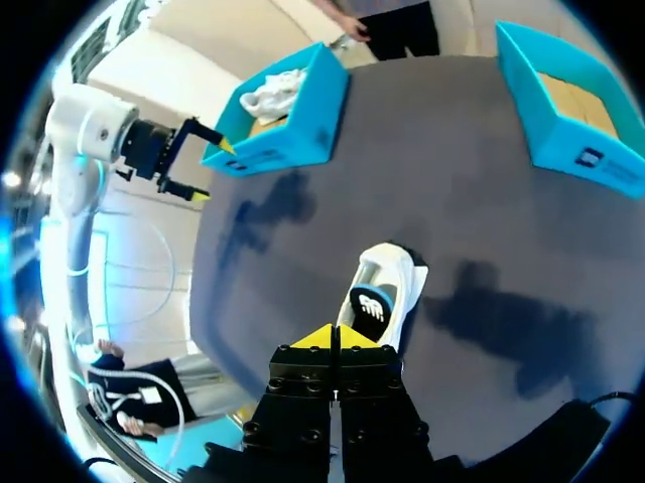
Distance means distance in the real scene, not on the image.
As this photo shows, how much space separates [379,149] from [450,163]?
14.0cm

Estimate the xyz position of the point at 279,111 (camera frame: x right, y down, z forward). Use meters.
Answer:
(-0.160, -0.387, 0.495)

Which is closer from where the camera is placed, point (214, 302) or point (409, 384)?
point (409, 384)

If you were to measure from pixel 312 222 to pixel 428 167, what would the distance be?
0.248 meters

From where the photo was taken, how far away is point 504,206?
0.253 m

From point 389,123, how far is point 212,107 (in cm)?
161.1

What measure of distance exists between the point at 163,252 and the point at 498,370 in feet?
6.972

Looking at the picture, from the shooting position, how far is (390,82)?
0.379 m

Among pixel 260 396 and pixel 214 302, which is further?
pixel 214 302

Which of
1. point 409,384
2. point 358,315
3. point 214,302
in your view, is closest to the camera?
point 358,315

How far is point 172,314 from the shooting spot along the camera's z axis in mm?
1428

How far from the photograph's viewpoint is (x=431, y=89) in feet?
1.074

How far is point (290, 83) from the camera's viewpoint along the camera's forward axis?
1.363 ft

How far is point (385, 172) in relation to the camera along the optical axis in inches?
14.28

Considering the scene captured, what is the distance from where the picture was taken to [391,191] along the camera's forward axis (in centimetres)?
35.3

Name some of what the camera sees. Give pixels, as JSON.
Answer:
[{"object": "shoe", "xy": [388, 292]}]

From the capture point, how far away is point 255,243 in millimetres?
511

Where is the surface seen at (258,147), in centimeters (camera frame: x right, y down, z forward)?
(-16.2, -20.9, 38.6)
